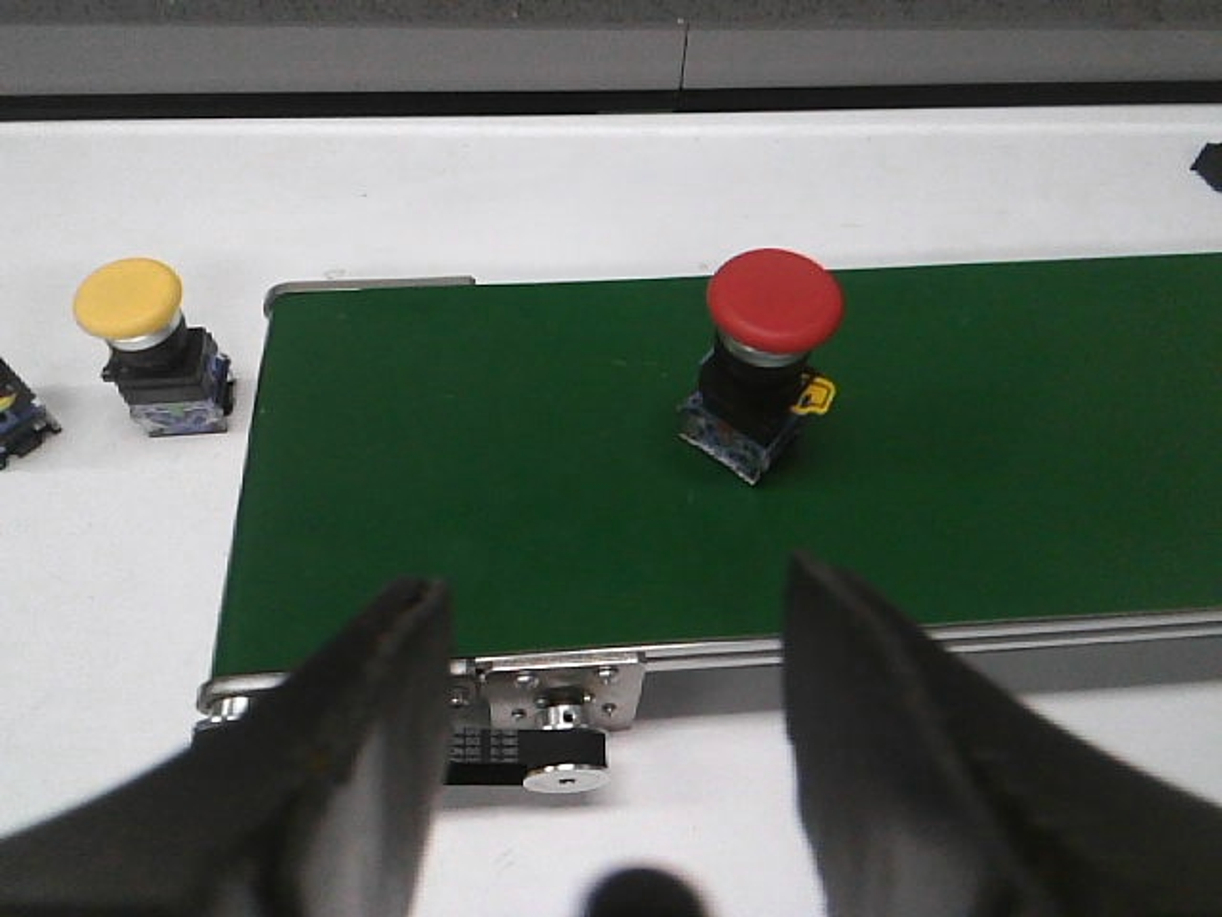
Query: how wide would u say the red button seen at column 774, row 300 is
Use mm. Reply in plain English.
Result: Side to side, the width of the red button seen at column 774, row 300 is about 38 millimetres.
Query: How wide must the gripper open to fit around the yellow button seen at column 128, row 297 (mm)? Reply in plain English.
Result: A gripper closing on the yellow button seen at column 128, row 297 needs an opening of about 37 millimetres.
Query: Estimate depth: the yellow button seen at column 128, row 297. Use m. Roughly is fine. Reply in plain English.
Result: The yellow button seen at column 128, row 297 sits 0.35 metres from the camera.
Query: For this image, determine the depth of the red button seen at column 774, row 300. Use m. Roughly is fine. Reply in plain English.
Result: The estimated depth of the red button seen at column 774, row 300 from the camera is 0.27 metres.
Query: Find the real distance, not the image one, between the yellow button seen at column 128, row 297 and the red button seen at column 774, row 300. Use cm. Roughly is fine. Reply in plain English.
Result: In the real scene, the yellow button seen at column 128, row 297 and the red button seen at column 774, row 300 are separated by 24 centimetres, point to point.
